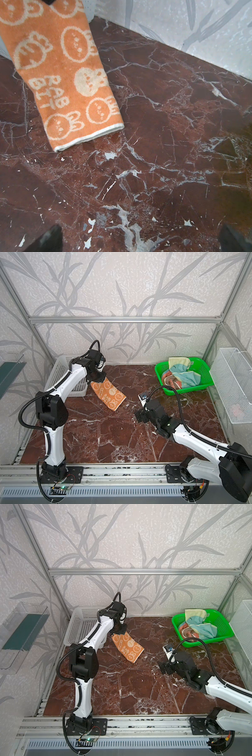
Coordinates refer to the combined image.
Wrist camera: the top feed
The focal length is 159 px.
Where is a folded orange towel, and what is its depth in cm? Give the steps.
Position in the image: (66, 80)
Edge pixels: (21, 76), (97, 49)
Size in pixels = sqrt((97 - 21)^2 + (76 - 49)^2) = 81 px
Actual size ≈ 12.5 cm
Distance from the camera = focal length * actual size / size in pixels = 159 * 12.5 / 81 = 24.5 cm
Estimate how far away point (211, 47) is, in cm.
45.2
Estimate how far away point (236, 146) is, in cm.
31.2
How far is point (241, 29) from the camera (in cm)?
39.3
